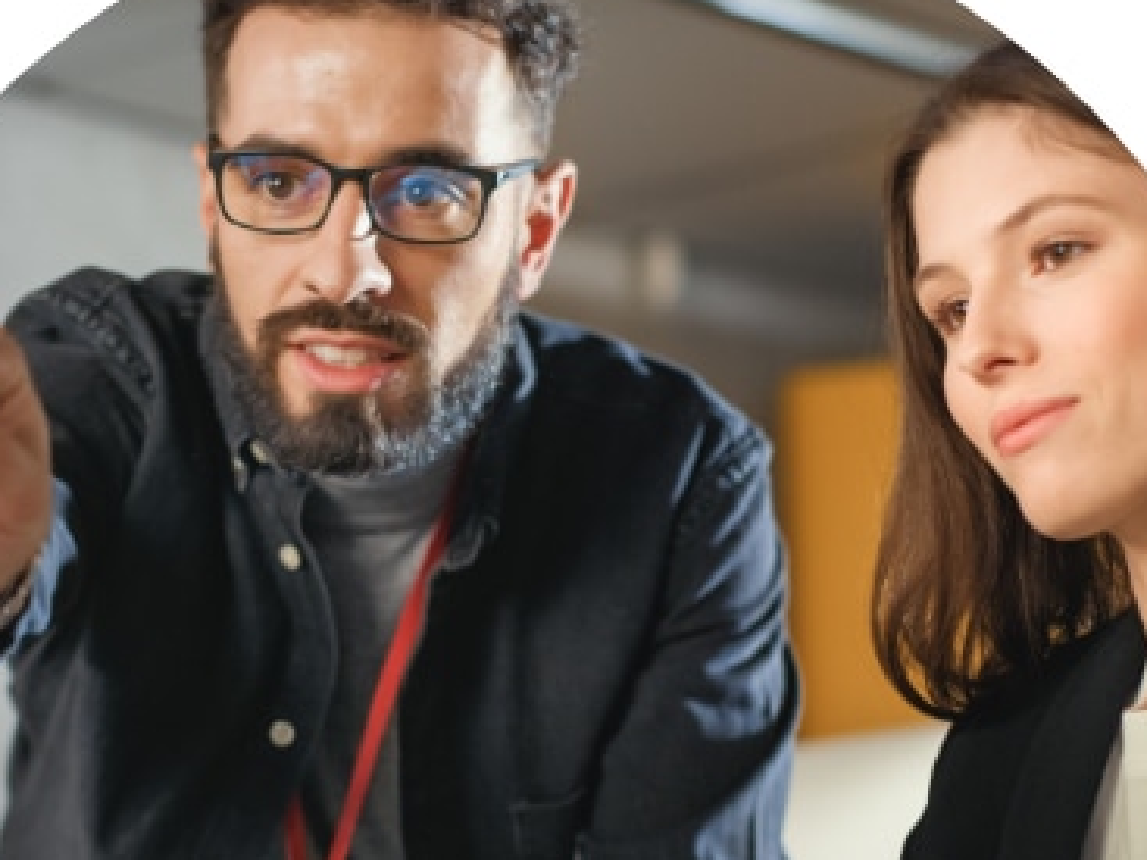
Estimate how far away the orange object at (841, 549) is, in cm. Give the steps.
Edge pixels: (834, 364), (855, 735)
Physical size: about 21.1 cm
Size in pixels = sqrt((855 - 834)^2 + (735 - 364)^2) = 372 px
Focal length: about 2550 px
Depth = focal length * physical size / size in pixels = 2550 * 21.1 / 372 = 144.6 cm
